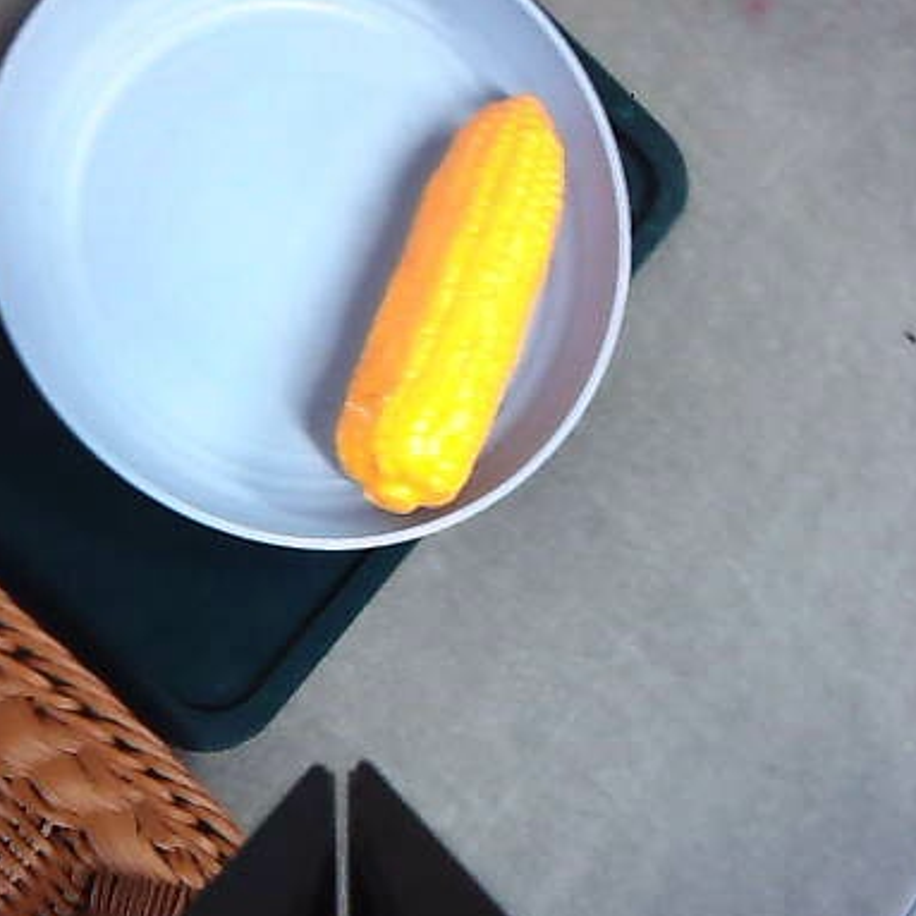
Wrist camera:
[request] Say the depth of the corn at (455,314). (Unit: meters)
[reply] approx. 0.323 m
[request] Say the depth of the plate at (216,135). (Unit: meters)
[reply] approx. 0.354 m
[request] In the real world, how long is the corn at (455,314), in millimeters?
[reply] approx. 142 mm
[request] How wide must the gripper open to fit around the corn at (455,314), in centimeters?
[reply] approx. 4.4 cm
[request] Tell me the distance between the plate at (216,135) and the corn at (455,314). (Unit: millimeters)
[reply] approx. 103 mm
